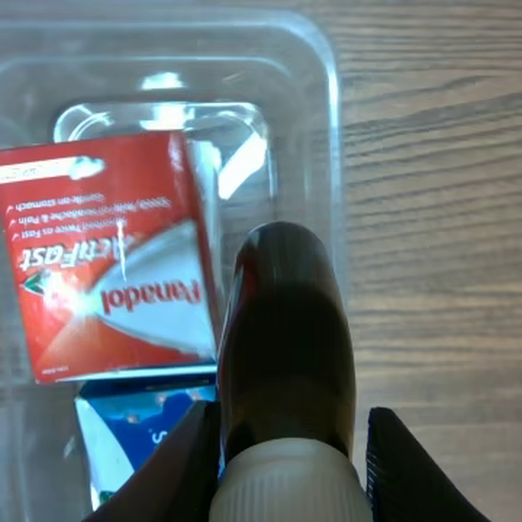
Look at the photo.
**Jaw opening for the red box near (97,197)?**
0.072 metres.

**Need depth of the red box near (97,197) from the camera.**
0.173 metres.

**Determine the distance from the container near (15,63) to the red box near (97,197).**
0.112 metres.

